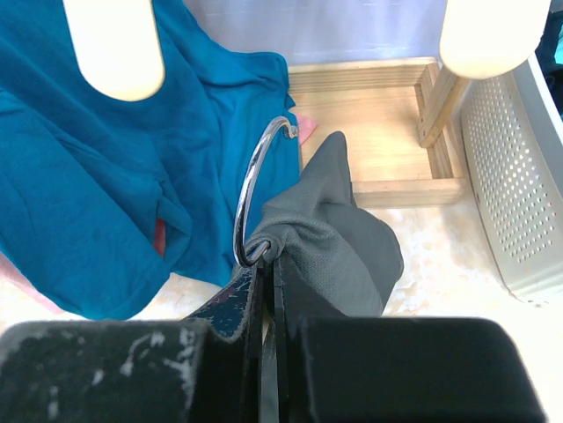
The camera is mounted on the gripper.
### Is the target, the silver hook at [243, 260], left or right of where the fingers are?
I'm going with left.

